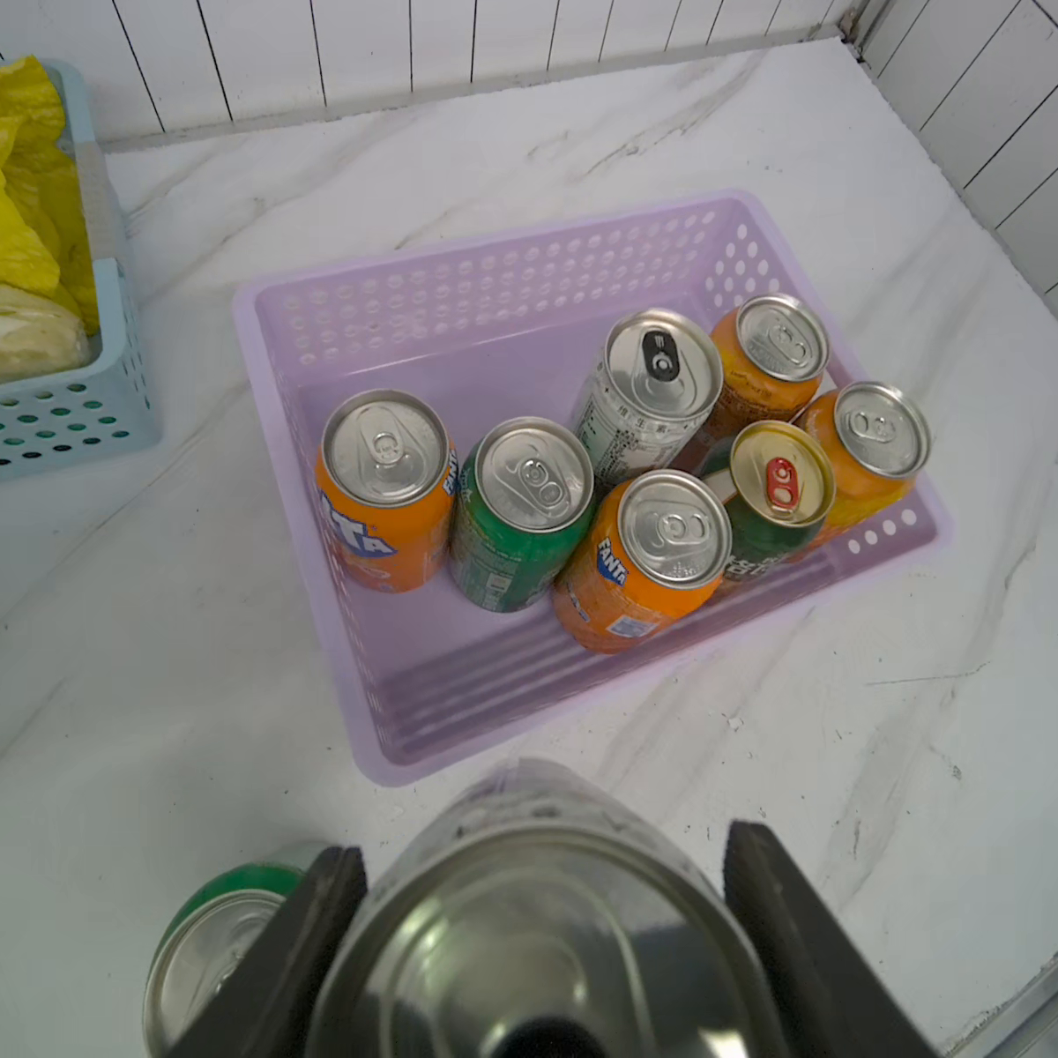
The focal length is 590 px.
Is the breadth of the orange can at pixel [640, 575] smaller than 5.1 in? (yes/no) yes
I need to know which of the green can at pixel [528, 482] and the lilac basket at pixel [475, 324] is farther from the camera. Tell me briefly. The lilac basket, by depth.
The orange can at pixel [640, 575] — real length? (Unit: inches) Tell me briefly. Best guess, 4.1 in.
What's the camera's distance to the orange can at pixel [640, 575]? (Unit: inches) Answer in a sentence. It's about 10.0 in away.
